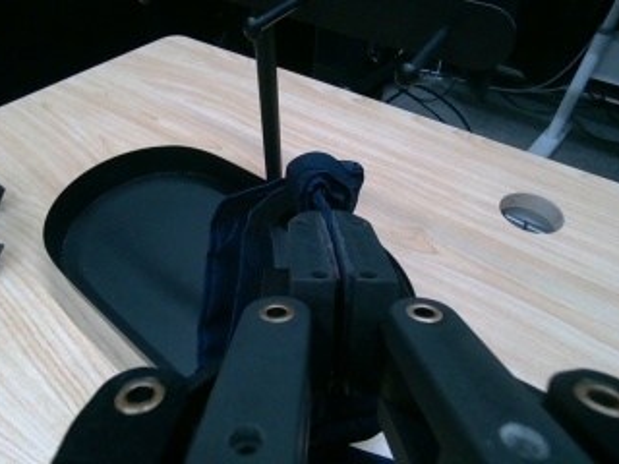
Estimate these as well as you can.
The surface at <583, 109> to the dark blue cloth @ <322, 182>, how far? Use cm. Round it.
Estimated: 197 cm.
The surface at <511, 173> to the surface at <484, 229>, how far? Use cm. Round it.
Estimated: 9 cm.
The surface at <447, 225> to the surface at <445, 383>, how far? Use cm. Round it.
Estimated: 31 cm.
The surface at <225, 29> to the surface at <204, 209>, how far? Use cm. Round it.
Estimated: 134 cm.
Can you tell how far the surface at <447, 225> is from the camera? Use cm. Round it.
Depth: 35 cm.
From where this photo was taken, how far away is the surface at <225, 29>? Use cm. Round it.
Its depth is about 148 cm.
